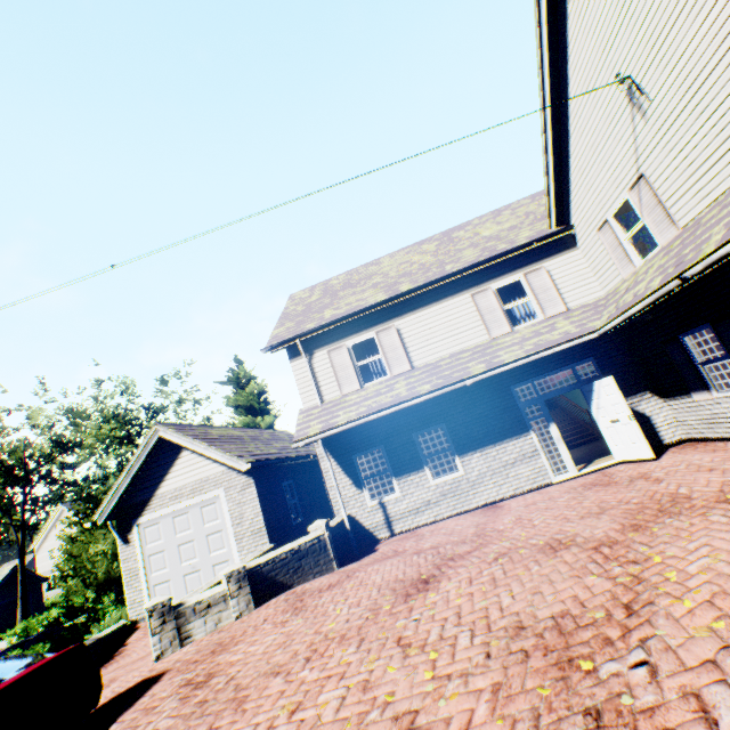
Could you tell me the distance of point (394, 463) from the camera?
1124cm

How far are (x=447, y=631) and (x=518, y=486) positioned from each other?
293 inches

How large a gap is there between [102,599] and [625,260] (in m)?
41.9

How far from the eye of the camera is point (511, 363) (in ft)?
32.9

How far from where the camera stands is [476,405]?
1114cm

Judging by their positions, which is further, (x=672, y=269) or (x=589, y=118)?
(x=589, y=118)

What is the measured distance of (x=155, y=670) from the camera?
19.7 ft

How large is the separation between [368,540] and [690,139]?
1186cm

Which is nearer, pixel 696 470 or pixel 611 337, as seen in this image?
pixel 696 470

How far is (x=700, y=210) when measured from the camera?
704 cm

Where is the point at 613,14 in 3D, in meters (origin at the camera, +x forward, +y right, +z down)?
(7.29, 4.96, -7.01)

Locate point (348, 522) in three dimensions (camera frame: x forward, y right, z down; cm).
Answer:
(1007, -46, 436)

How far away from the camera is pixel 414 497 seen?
35.9ft

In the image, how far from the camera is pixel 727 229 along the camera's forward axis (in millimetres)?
5605

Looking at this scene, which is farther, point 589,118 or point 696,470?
point 589,118

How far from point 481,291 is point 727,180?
19.6 feet

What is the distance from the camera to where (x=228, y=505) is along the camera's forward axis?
11938 mm

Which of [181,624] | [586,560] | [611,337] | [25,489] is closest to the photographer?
[586,560]

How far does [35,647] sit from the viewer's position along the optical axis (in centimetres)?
1168

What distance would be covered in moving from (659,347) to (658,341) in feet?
0.54

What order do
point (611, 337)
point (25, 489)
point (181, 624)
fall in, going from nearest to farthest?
point (181, 624), point (611, 337), point (25, 489)

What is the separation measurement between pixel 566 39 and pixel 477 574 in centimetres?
1181

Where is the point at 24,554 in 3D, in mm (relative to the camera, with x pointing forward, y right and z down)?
(27594, -25740, 14357)
